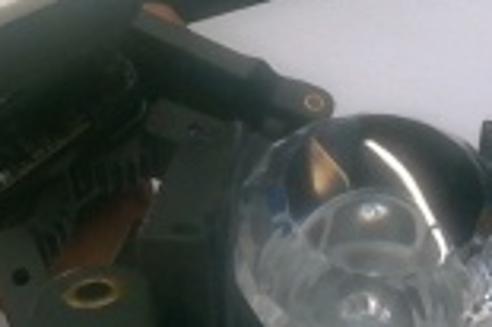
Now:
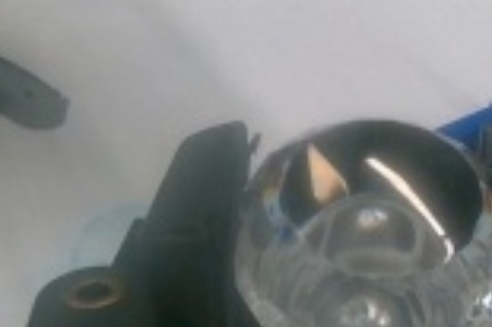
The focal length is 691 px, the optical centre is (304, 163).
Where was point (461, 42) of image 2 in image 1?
out of view
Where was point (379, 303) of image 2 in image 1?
moved
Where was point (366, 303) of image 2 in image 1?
moved
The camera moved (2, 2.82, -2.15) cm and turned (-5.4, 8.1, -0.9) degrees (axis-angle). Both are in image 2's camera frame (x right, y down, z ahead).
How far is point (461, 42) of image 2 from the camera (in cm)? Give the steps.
Same point in image 1: out of view, so can't triangulate
Depth by eye ≈ 36.6 cm
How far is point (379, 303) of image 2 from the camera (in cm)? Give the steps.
Same point in image 1: it moved, so can't triangulate
Depth by eye ≈ 7.8 cm
